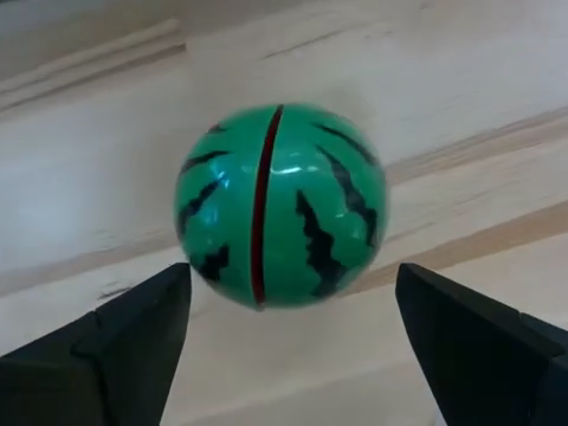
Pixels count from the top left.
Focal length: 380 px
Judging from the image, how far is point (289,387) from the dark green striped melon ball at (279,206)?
That's roughly 12.5 centimeters.
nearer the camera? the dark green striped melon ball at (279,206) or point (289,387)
Closer: the dark green striped melon ball at (279,206)
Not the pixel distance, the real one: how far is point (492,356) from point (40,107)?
approx 15.0 centimeters
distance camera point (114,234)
Approximately 14.7 centimeters.
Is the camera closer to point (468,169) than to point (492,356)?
No
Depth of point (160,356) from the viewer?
It's 8.1 centimeters away.
